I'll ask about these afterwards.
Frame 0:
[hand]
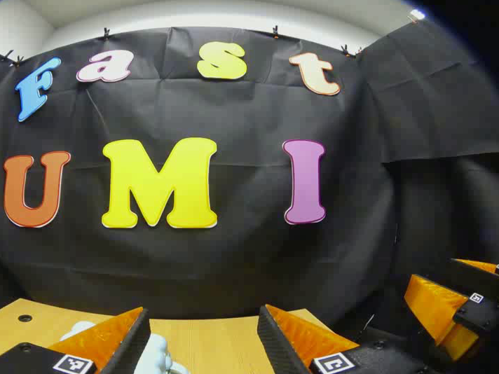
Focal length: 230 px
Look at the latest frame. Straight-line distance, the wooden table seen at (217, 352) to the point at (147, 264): 36.1 cm.
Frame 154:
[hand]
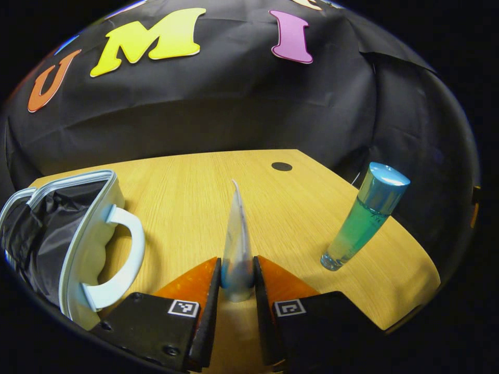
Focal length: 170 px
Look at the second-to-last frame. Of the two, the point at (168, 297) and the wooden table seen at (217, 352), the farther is the point at (168, 297).
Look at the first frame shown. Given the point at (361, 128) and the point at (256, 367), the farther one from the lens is the point at (361, 128).
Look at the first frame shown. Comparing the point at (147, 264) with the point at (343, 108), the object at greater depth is the point at (343, 108).
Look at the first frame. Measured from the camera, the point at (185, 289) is 59.7 cm away.
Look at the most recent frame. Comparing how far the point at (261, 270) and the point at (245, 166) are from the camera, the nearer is the point at (261, 270).
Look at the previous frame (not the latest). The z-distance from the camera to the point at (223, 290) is 62.4 cm.
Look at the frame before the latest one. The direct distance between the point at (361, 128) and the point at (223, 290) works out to 89.9 cm.
